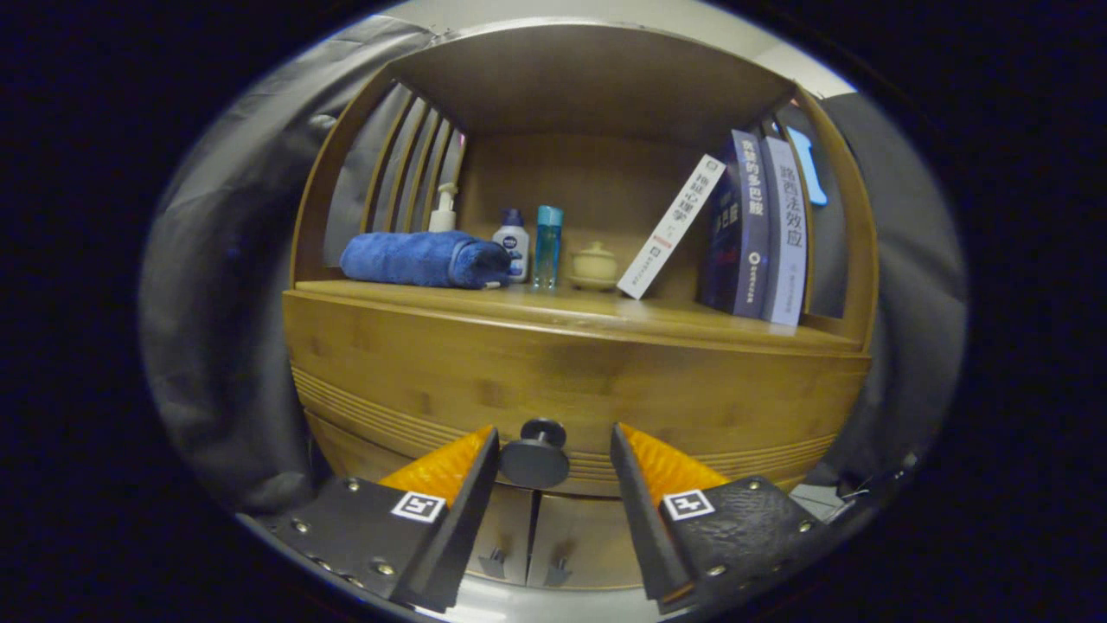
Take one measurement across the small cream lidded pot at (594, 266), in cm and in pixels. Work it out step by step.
Real size ≈ 6.5 cm
Opposite edges: (572, 266), (617, 266)
Size in the image = 617 - 572 = 45 px
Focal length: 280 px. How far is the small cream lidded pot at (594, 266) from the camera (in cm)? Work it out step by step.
Distance = focal length · real size / size in the image = 280 · 6.5 / 45 = 40.4 cm
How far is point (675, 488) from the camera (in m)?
0.079
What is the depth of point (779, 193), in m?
0.199
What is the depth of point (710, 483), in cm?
7.7
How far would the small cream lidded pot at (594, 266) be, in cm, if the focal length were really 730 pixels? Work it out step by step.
Distance = focal length · real size / size in the image = 730 · 6.5 / 45 = 105.4 cm
